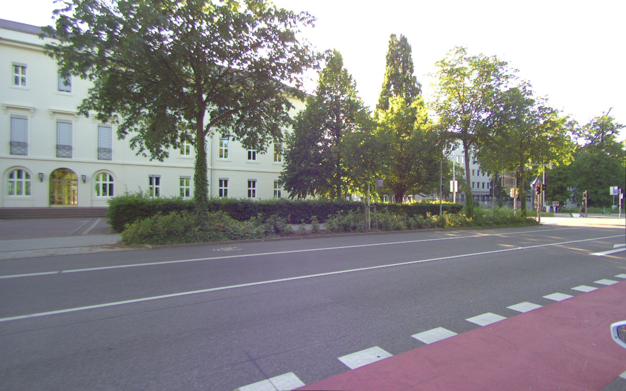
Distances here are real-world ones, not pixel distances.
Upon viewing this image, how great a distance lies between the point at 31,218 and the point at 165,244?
16.9m

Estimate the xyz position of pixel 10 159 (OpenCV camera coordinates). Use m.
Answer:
(-23.47, -2.88, 24.75)

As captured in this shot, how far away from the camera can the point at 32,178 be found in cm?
2548

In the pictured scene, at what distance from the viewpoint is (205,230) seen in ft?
40.0

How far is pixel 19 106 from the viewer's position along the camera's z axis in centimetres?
2500

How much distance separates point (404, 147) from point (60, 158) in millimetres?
27599

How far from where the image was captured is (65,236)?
1324 centimetres

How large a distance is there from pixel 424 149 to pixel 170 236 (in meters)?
17.7

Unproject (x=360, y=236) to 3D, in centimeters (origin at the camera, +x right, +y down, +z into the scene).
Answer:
(193, 157, 1374)

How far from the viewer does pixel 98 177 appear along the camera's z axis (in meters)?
27.9

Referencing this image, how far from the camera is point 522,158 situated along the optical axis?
79.2 feet

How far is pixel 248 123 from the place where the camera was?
48.3 feet

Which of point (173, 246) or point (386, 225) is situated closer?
point (173, 246)

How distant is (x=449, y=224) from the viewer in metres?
19.6

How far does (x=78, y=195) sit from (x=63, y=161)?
2889mm

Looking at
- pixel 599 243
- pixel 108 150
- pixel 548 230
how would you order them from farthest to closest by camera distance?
pixel 108 150, pixel 548 230, pixel 599 243

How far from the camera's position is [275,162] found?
3604cm

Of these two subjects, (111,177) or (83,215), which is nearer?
(83,215)

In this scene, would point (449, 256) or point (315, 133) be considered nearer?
point (449, 256)

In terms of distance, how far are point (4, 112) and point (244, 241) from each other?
25.9 meters

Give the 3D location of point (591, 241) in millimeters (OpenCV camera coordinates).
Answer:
(9998, 1512, 11612)

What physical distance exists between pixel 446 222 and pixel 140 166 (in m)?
26.0

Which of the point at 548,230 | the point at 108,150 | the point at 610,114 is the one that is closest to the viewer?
the point at 548,230
